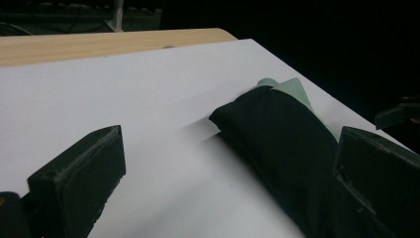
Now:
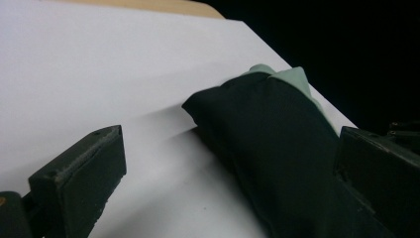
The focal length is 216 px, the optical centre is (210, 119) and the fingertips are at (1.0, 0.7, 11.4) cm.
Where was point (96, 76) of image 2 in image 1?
[147, 105]
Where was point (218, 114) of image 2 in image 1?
[234, 121]
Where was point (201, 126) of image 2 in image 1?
[224, 131]
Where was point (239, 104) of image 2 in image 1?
[248, 113]
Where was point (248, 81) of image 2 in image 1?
[254, 95]
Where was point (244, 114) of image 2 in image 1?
[252, 119]
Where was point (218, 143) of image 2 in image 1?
[235, 140]
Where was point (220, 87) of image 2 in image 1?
[234, 102]
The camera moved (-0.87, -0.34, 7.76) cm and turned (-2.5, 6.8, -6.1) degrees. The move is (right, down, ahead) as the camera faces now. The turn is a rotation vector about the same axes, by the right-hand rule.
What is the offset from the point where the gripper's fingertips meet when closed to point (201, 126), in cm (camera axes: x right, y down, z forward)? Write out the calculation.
In image 1: (224, 131)
Lens distortion: small
Corrected for the turn = (224, 131) rotated by (2.5, -6.8, 6.1) degrees = (198, 122)
Disparity in y = 122 − 126 = -4 px, too small to triangulate
Depth by eye ≈ 16.8 cm
Right of the camera = (x − centre x) × depth / focal length = (201 − 210) × 16.8 / 216 = -0.7 cm
Down from the camera = (y − centre y) × depth / focal length = (126 − 119) × 16.8 / 216 = 0.5 cm
From the fingertips = (right, down, depth) − fingertips = (-0.7, 0.5, 16.8) − (1.0, 0.7, 11.4) = (-1.7, -0.2, 5.4) cm
Is that point where the fingertips would close? no
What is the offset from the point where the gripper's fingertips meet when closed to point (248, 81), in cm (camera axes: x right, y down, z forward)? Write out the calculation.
In image 1: (254, 95)
Lens distortion: small
Corrected for the turn = (254, 95) rotated by (2.5, -6.8, 6.1) degrees = (231, 89)
Disparity in x = 231 − 248 = -17 px
Pixels from centre = 231 − 210 = 21 px
Depth = (focal length × move right − pixels from centre × move ahead) / disparity = (216 × (-0.87) − 21 × 7.76) / (-17) = (-187.92 − 162.96) / (-17) = -350.88 / (-17) = 20.6 cm
Right of the camera = (x − centre x) × depth / focal length = (248 − 210) × 20.6 / 216 = 3.6 cm
Down from the camera = (y − centre y) × depth / focal length = (81 − 119) × 20.6 / 216 = -3.6 cm
From the fingertips = (right, down, depth) − fingertips = (3.6, -3.6, 20.6) − (1.0, 0.7, 11.4) = (2.6, -4.3, 9.2) cm
Is that point where the fingertips would close? no
